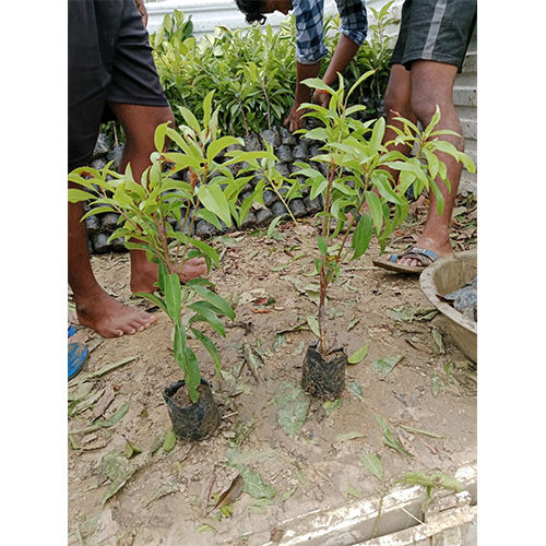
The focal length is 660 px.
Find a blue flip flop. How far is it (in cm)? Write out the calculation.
Position in the image: (75, 355)
Edge pixels: (73, 327), (75, 375)
Span in pixels = √((75 − 73)² + (375 − 327)²) = 48 px
Physical span ≈ 13.8 cm
Depth = focal length × physical span ÷ span in pixels = 660 × 13.8 ÷ 48 = 189.8 cm
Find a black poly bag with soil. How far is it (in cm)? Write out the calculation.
Position in the image: (190, 412)
Edge pixels: (173, 383), (209, 435)
Span in pixels = √((209 − 173)² + (435 − 383)²) = 63 px
Physical span ≈ 14.8 cm
Depth = focal length × physical span ÷ span in pixels = 660 × 14.8 ÷ 63 = 155.0 cm
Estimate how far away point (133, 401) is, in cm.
173.0
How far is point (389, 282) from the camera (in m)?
2.165
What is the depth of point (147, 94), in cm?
195.9
